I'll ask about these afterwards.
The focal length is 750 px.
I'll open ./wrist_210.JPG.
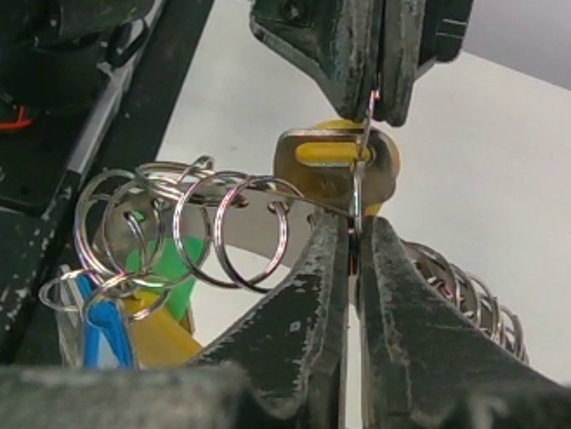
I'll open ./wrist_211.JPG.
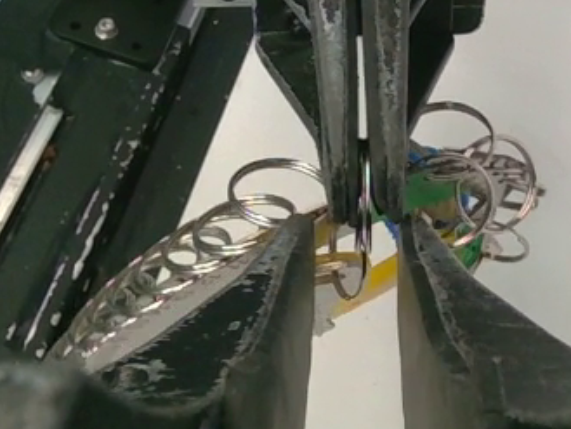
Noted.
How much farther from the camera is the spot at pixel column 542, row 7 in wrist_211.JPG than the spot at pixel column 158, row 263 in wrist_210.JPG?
39.1 cm

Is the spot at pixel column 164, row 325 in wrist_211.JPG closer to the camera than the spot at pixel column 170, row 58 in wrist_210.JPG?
yes

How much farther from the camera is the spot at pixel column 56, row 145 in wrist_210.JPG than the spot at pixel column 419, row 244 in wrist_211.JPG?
36.7 cm

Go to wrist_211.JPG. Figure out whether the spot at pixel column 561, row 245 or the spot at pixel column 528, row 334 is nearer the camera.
the spot at pixel column 528, row 334

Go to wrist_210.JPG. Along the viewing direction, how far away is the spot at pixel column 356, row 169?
13.9 cm

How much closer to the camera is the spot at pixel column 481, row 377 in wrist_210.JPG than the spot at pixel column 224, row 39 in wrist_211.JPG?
43.8 cm

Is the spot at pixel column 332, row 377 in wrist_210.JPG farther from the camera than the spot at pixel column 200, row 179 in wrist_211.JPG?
no

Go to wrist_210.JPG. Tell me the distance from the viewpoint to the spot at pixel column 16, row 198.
46.5 cm

